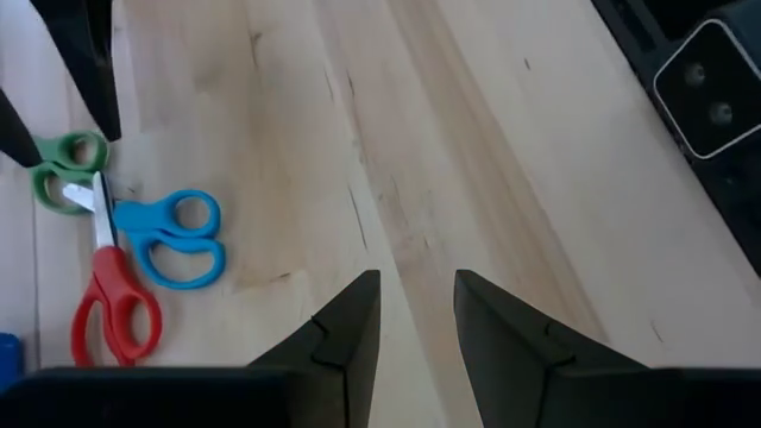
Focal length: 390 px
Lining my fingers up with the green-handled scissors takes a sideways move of 22.8 centimeters left.
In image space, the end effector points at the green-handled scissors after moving up.
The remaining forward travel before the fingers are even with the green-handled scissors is 15.6 centimeters.
